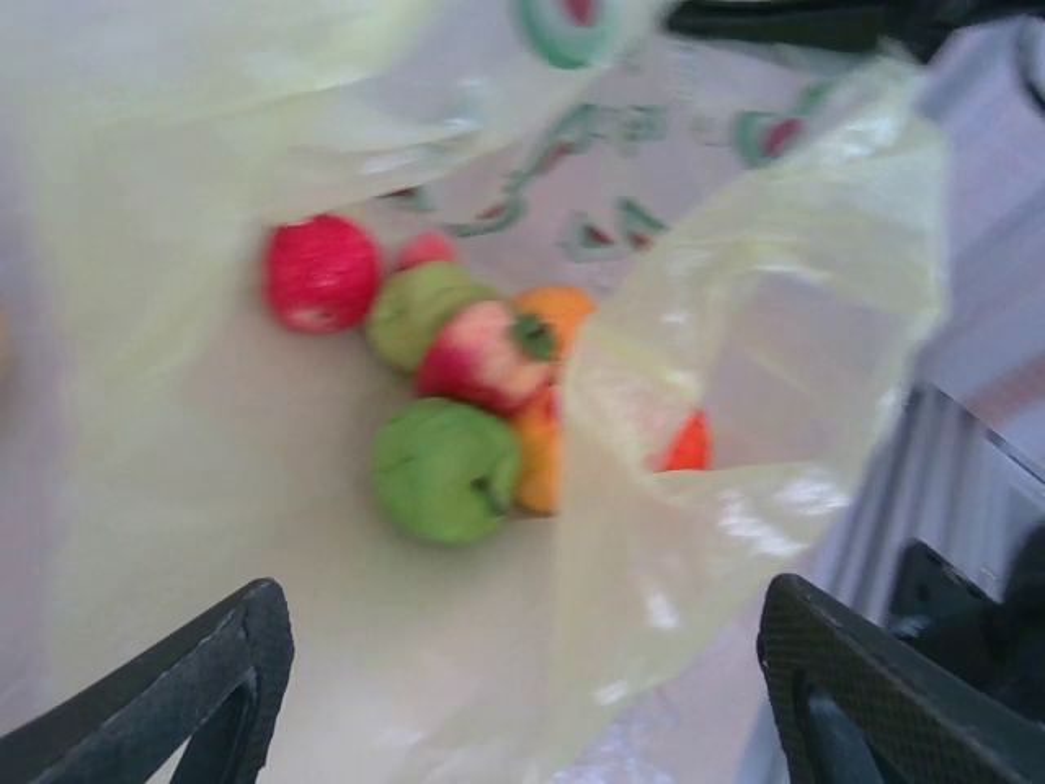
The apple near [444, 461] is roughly 6.8cm across.
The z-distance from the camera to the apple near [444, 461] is 28.2cm.
